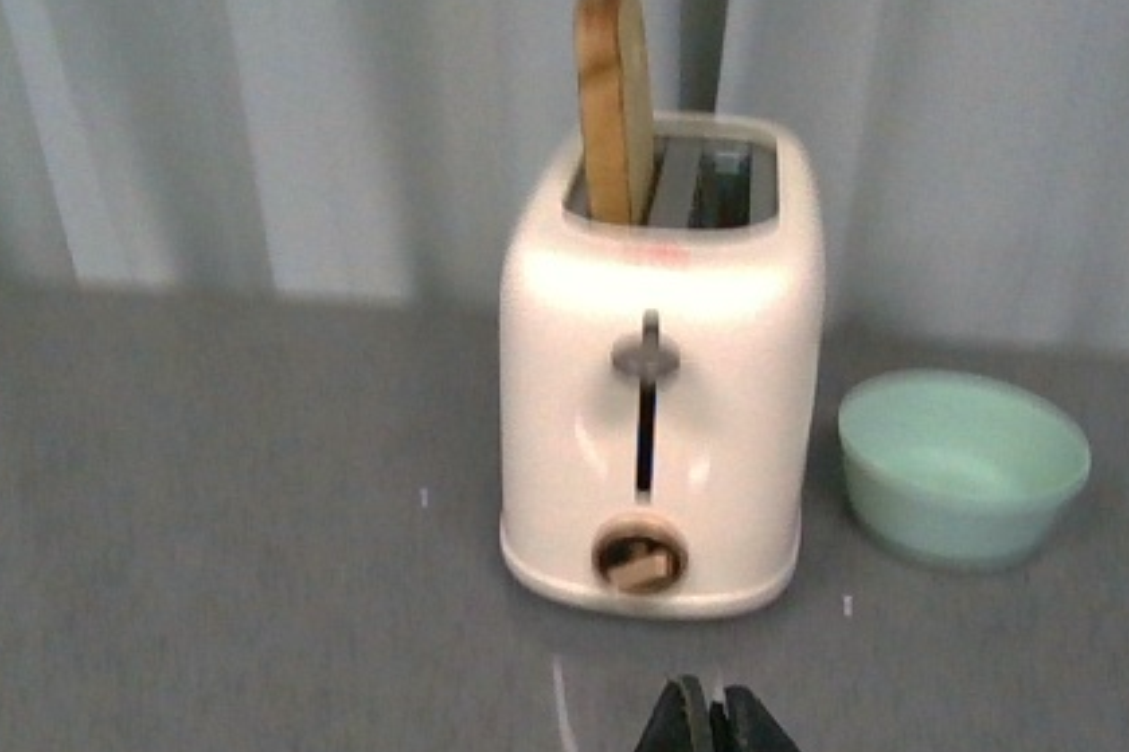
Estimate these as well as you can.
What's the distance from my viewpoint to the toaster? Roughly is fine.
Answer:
Maybe 0.38 meters.
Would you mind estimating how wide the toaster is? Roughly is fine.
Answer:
Around 0.12 meters across.
